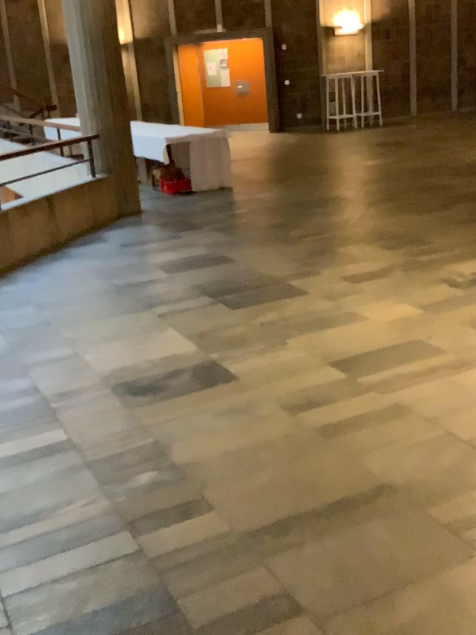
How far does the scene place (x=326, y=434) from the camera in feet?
11.2

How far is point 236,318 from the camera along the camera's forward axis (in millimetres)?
5008

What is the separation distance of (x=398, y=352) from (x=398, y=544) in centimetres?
177

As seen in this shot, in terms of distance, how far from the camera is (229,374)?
13.7ft

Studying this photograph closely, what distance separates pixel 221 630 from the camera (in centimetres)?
231

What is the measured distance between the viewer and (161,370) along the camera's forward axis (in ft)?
14.1

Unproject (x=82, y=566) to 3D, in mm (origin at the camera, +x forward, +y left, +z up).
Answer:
(2681, 504, -808)

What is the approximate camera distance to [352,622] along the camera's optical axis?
7.48ft

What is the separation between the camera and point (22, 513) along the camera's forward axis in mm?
3035

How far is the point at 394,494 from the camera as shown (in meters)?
2.91

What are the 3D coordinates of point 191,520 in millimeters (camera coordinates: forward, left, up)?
(2885, 163, -719)

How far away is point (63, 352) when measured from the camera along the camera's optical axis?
4.73 metres

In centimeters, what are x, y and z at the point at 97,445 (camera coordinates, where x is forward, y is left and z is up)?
(352, 60, -55)
